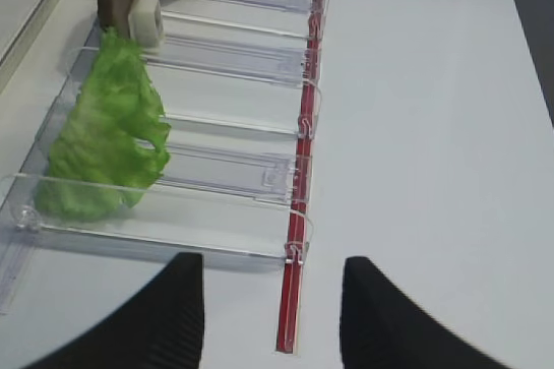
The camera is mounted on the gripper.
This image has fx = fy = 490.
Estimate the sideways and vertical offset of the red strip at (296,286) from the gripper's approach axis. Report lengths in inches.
0.5 inches right, then 4.2 inches down
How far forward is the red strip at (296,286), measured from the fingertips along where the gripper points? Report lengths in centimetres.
15.4 centimetres
